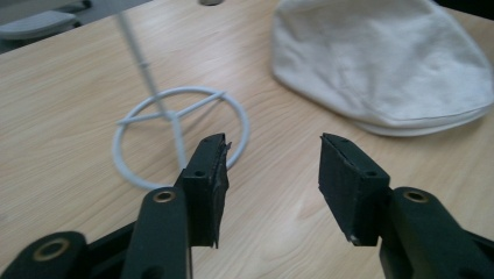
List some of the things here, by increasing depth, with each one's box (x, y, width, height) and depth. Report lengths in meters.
- white fabric hat: [273, 0, 221, 136]; 0.252 m
- gray office chair: [0, 10, 82, 31]; 1.394 m

